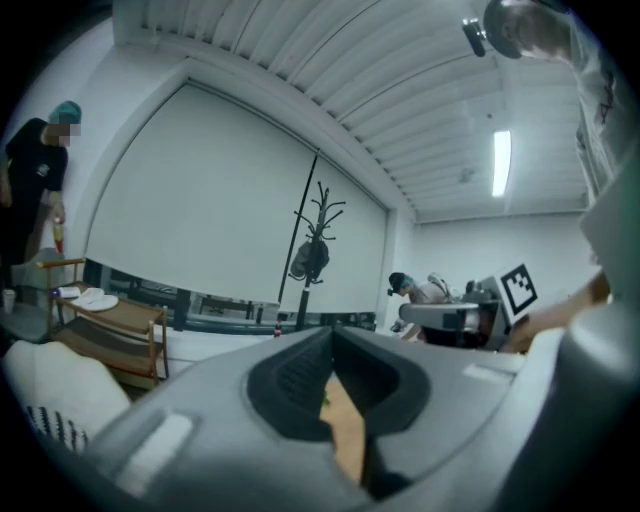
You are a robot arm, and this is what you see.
Is the spot at pixel (325, 185) nearer the camera than the spot at pixel (239, 269), or is it the reverse? spot at pixel (239, 269)
Work out whether the spot at pixel (215, 213) or the spot at pixel (330, 300) is the more distant one. spot at pixel (330, 300)
Estimate the extra distance from the camera to the spot at pixel (287, 325) compared with the spot at pixel (213, 292). In m, please. Just the number. 0.63
The spot at pixel (427, 175) is how far from the camera, in m? Just the number. 2.03
Work out how far the spot at pixel (427, 175) is from the spot at pixel (330, 300). In m, please. Just the number. 2.42
How far is the spot at pixel (239, 269) to the spot at pixel (325, 185), in m? Just the number. 1.35
